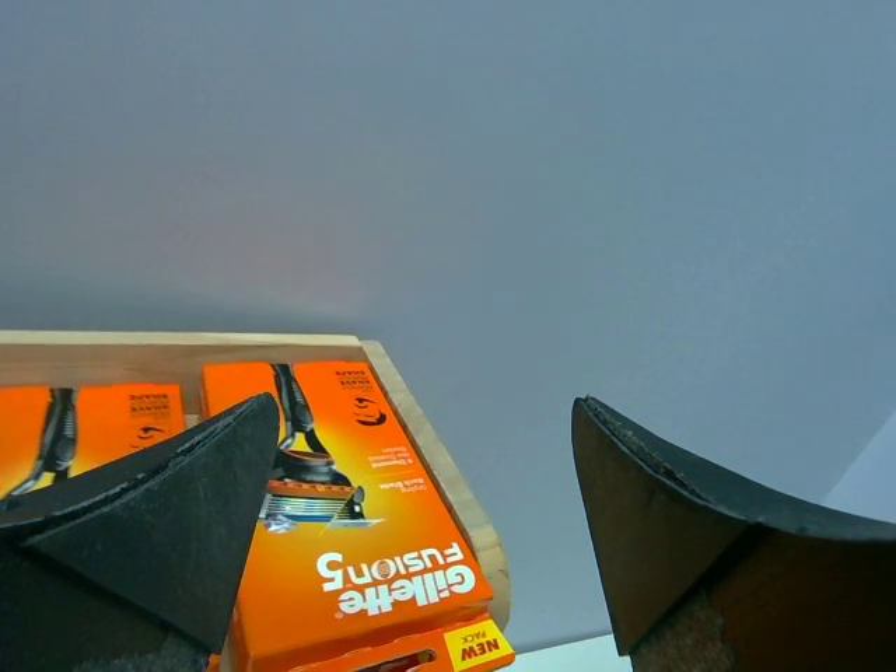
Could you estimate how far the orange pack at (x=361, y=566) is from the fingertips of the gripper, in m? 0.107
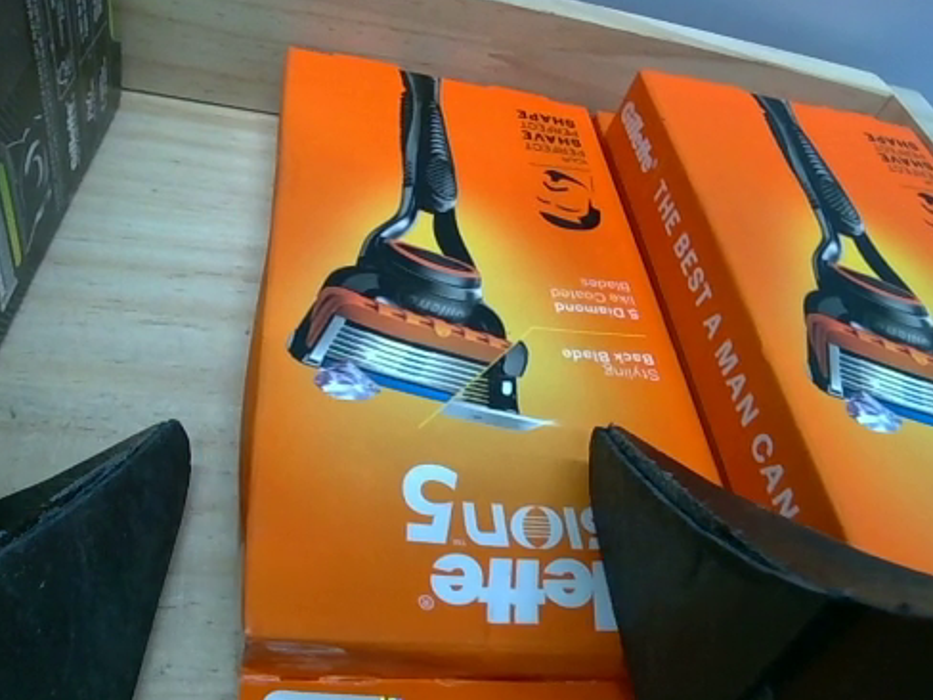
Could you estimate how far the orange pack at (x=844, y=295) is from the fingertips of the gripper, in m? 0.112
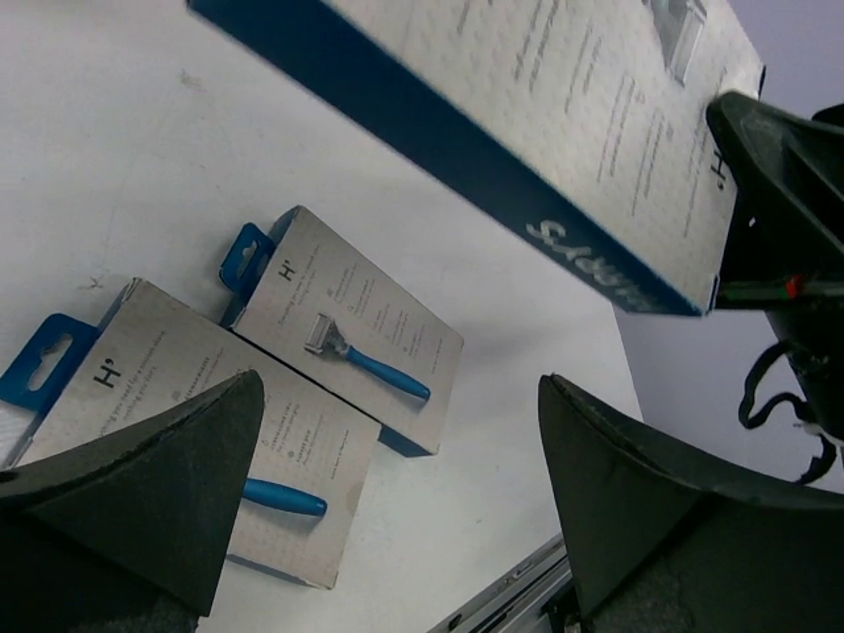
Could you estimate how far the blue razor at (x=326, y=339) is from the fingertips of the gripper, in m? 0.220
